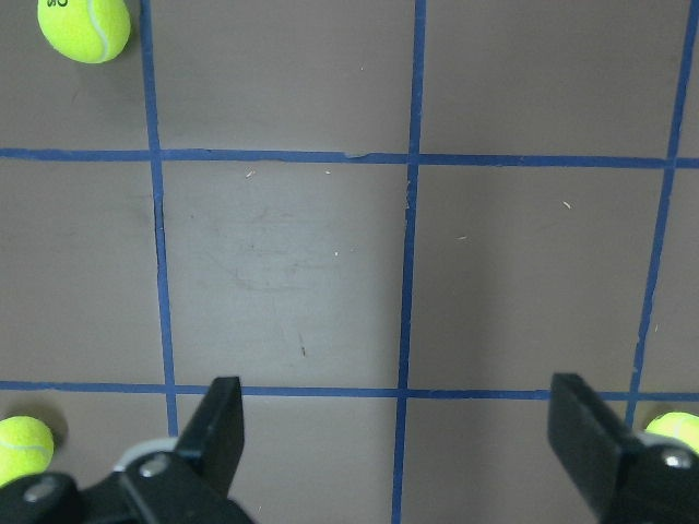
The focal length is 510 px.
Input: Could you estimate how far the spot at (397, 42) is from the camera? Report lengths in cm.
Output: 44.8 centimeters.
Input: Check: the spot at (247, 282) nearer than 20 centimeters to camera? True or false?
Output: False.
Input: Estimate how far from the lens the spot at (49, 407) is. Report lengths in cm.
Output: 52.8 centimeters.
Input: What is the depth value of the spot at (132, 289)? Report lengths in cm.
Output: 49.9 centimeters.
Input: The spot at (326, 304) is how far from the spot at (397, 42)? Report lengths in cm.
Output: 25.0 centimeters.
Input: Could you tell me how far apart the spot at (501, 143) and the spot at (619, 74) really are? Report lengths in cm.
Output: 11.8 centimeters.
Input: What's the range from the camera to the spot at (619, 74)? Report lengths in cm.
Output: 45.5 centimeters.
